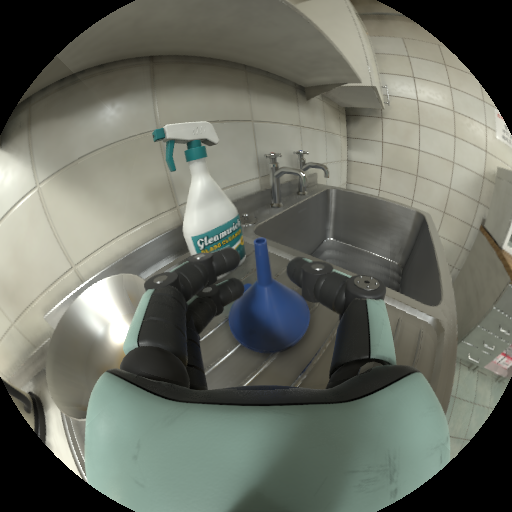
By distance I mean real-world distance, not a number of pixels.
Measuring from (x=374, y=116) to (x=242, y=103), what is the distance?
114.7 centimetres

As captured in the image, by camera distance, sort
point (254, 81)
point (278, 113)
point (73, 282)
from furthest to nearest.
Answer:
point (278, 113)
point (254, 81)
point (73, 282)

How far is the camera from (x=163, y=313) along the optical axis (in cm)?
6.1

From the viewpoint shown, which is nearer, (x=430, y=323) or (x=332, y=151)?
(x=430, y=323)

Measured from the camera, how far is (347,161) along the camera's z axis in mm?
1125

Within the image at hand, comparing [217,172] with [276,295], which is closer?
[276,295]

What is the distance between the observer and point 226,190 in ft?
1.53

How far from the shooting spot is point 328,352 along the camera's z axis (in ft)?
0.57

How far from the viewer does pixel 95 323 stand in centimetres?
17.6

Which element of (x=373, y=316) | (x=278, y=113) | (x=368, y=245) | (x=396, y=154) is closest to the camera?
(x=373, y=316)

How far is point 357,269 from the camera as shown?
2.169 feet

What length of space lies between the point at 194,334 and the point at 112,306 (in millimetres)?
225

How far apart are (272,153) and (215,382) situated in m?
0.57

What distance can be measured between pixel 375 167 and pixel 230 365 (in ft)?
4.94

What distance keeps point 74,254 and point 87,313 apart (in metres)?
0.16

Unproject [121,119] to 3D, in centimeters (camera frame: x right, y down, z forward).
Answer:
(-28.0, -28.4, 19.1)

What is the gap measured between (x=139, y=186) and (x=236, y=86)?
1.333 feet

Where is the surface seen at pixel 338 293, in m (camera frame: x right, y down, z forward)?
(0.051, 0.023, 0.095)

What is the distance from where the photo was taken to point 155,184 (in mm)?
317

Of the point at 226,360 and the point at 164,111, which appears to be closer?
the point at 226,360

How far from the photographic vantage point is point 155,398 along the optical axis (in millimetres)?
24

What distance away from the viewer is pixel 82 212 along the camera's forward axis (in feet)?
0.69

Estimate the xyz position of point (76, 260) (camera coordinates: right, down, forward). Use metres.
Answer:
(-0.391, 0.010, 0.223)
